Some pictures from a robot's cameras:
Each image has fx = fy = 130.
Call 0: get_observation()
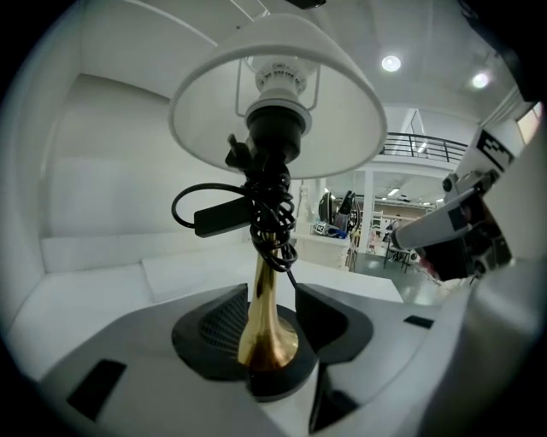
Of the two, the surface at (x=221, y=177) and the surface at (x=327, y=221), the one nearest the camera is the surface at (x=221, y=177).
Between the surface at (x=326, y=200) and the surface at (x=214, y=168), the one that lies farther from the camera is the surface at (x=326, y=200).
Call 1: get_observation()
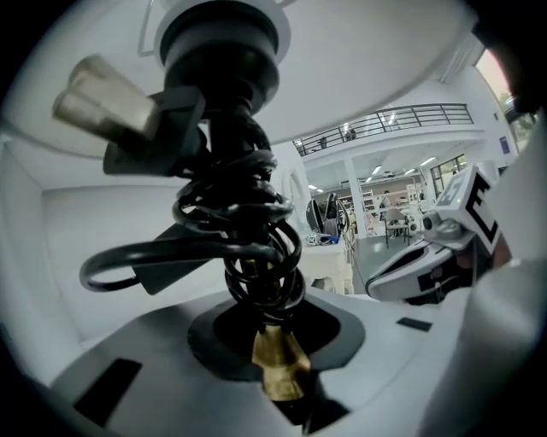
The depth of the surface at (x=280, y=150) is 146.1 cm.
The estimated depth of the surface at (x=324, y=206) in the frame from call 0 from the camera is 122.7 cm.
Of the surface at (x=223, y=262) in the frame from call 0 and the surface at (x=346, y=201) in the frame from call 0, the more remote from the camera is the surface at (x=346, y=201) in the frame from call 0.
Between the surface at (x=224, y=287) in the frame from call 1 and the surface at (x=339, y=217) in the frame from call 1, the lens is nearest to the surface at (x=224, y=287) in the frame from call 1.
